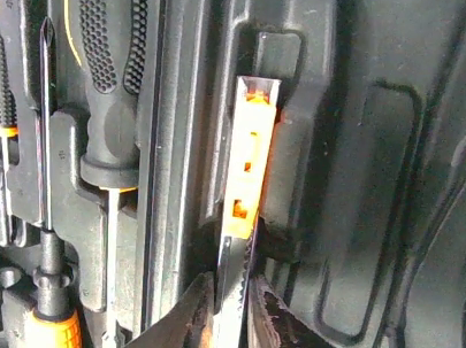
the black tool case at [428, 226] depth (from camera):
0.117 m
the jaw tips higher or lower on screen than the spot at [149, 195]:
lower
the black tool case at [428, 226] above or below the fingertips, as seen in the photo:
above
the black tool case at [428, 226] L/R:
right
